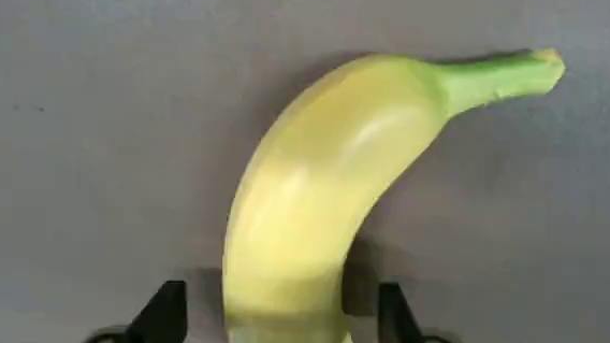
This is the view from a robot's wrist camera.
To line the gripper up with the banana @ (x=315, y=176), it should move 0 in to the right and 2 in up.
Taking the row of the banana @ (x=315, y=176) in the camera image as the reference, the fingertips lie below it.
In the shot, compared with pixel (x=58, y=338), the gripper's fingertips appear higher.
